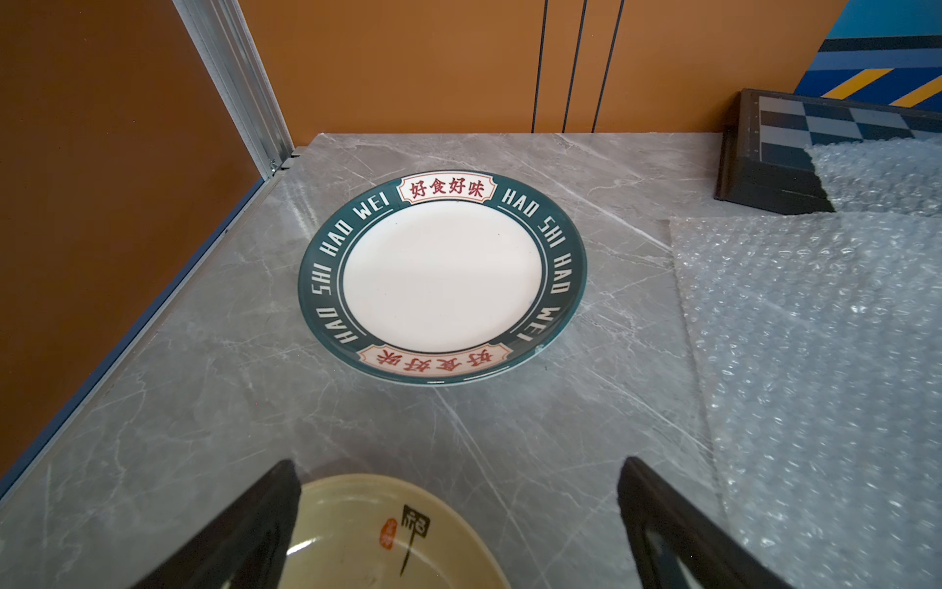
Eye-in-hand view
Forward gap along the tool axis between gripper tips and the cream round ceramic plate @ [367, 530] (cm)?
2.2 cm.
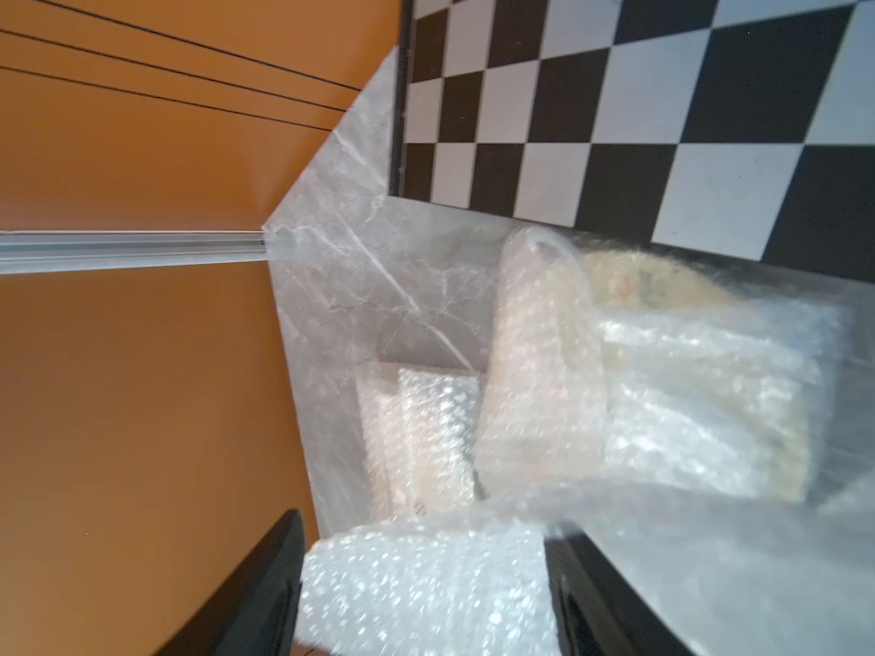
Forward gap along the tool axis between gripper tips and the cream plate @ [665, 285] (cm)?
8.9 cm.
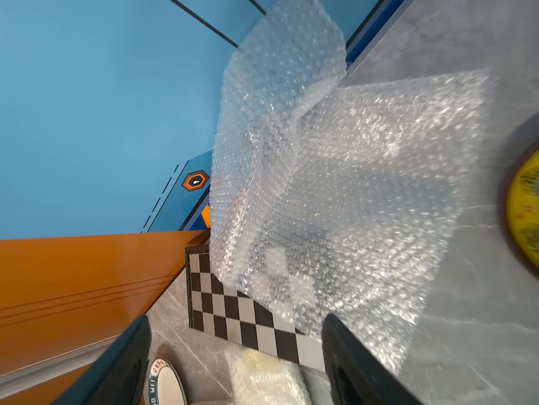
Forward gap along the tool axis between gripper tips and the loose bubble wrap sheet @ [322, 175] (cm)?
25.0 cm.
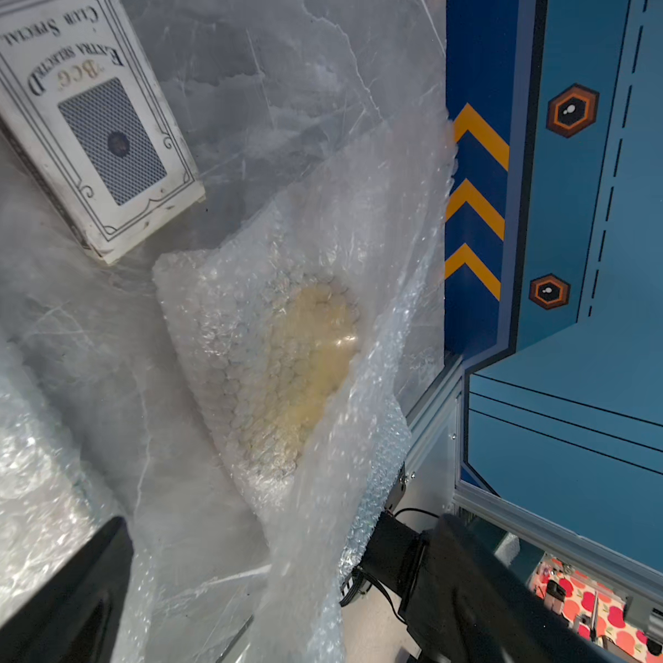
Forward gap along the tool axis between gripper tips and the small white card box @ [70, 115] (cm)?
10.1 cm.
